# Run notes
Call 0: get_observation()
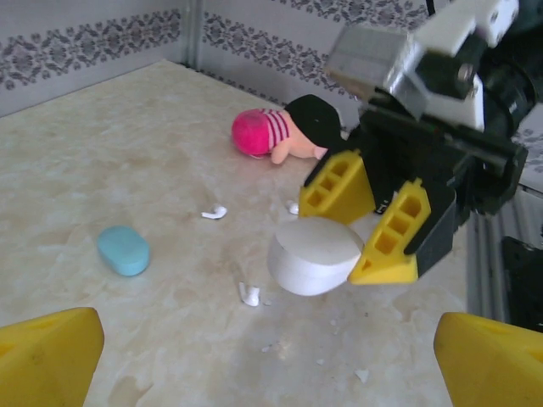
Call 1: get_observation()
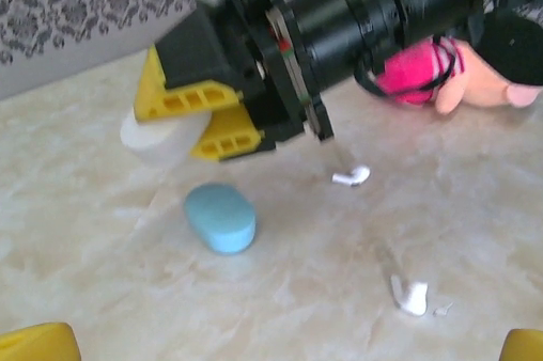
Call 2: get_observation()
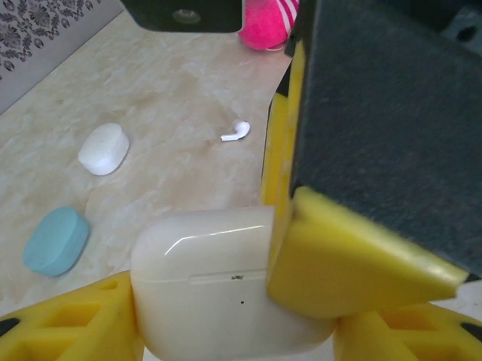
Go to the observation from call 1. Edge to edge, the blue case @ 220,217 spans 1.7 in.
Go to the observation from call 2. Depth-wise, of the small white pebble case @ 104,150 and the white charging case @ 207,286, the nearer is the white charging case.
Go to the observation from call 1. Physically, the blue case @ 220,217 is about 2.4 in in length.
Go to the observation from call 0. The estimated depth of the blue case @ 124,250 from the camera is 13.5 in.
